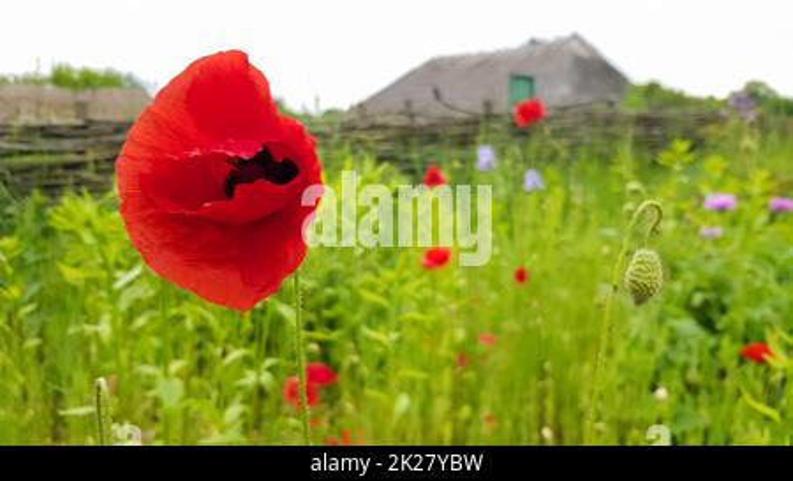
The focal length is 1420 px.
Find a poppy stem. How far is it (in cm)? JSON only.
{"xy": [610, 307], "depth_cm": 80.7}
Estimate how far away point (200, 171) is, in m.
0.730
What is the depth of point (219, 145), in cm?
73.3
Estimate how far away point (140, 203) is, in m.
0.721
